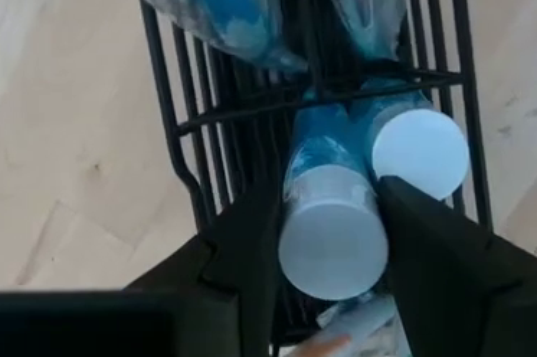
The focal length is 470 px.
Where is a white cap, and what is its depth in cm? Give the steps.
Pixel: (419, 151)
Edges: (378, 133), (469, 166)
Span in pixels = sqrt((469 - 378)**2 + (166 - 133)**2) = 97 px
Real span ~ 2.4 cm
Distance from the camera = focal length * real span / span in pixels = 470 * 2.4 / 97 = 11.6 cm
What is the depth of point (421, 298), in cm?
8.0
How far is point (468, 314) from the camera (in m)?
0.064
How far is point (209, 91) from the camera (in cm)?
19.6
